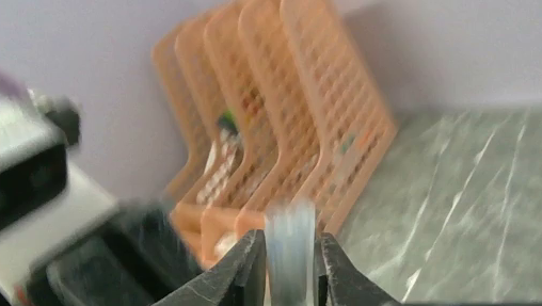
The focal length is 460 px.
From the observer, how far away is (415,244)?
52.2 cm

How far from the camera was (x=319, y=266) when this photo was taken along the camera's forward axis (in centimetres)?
12.2

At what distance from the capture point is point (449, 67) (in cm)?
66.1

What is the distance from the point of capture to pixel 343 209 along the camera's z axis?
0.63 metres

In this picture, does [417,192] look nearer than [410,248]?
No

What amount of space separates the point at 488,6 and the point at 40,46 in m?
0.65

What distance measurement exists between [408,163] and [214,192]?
326 mm

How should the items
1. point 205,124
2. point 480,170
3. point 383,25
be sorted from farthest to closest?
point 205,124 → point 383,25 → point 480,170

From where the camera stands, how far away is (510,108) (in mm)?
607

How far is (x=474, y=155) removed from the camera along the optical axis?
57.9 centimetres

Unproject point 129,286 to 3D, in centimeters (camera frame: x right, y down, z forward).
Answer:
(-5.7, 5.4, 18.8)

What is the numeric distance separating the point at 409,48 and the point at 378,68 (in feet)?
0.24

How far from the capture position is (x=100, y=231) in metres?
0.20

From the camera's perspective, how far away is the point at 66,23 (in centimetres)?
77.1

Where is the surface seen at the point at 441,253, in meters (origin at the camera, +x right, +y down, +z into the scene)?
(0.188, 0.111, 0.491)

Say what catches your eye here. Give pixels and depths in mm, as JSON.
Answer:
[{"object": "orange rack", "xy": [274, 92], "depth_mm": 664}]

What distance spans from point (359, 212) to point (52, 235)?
0.48 metres

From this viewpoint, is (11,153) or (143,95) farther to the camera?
(143,95)
